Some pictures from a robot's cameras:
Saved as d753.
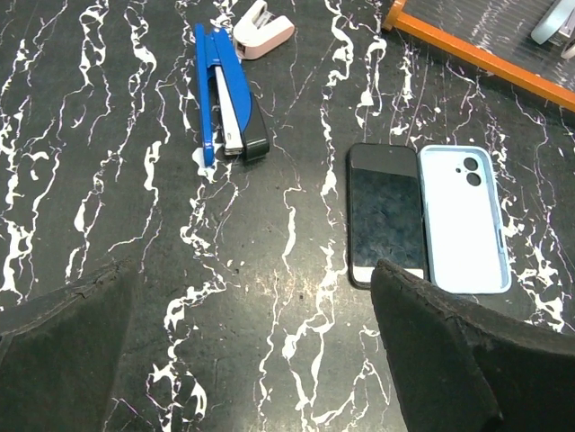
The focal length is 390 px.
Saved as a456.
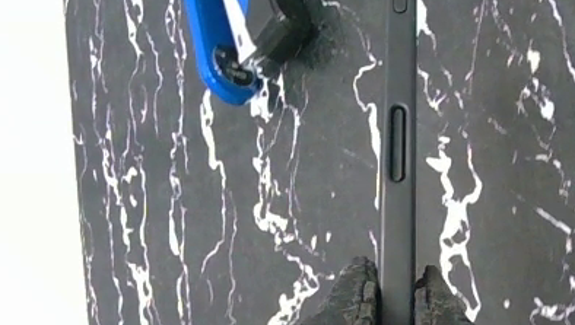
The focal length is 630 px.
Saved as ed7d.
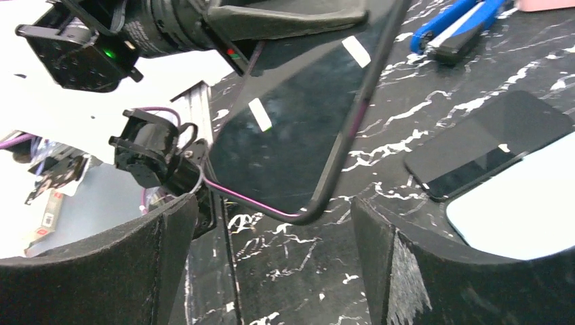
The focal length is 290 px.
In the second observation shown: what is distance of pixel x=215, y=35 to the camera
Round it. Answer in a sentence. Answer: I'd say 15 in.
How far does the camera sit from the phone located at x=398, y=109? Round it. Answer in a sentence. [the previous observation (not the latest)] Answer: I'd estimate 5 in.
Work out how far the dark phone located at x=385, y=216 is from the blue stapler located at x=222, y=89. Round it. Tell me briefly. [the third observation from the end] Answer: ~8 in
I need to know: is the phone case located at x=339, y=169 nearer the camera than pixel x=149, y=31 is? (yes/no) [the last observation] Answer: yes
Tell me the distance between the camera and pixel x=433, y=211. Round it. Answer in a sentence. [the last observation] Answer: The camera is 12 in from pixel x=433, y=211.
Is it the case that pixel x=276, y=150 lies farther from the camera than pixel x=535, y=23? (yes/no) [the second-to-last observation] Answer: yes
